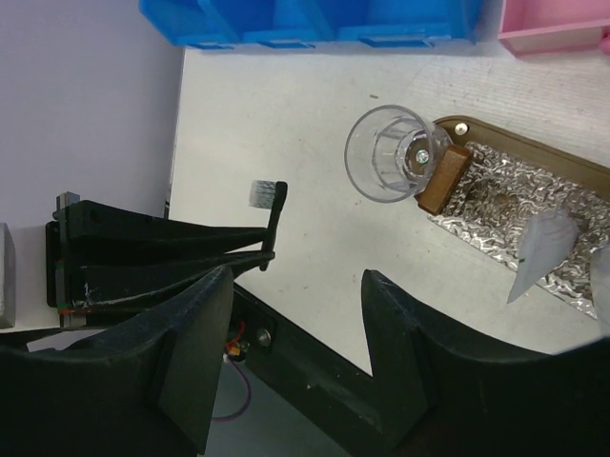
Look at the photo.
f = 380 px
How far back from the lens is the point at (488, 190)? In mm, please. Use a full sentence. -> The camera is separated from the point at (488, 190) by 296 mm.
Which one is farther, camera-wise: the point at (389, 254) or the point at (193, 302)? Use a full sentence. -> Of the point at (389, 254) and the point at (193, 302), the more distant from the viewpoint is the point at (389, 254).
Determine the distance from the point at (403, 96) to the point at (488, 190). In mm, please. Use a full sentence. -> The segment joining the point at (403, 96) and the point at (488, 190) has a length of 179 mm.
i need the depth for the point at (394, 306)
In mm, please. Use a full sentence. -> The estimated depth of the point at (394, 306) from the camera is 99 mm.
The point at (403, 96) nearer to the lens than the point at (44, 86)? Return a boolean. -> true
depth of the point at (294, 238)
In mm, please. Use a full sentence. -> The camera is separated from the point at (294, 238) by 557 mm.
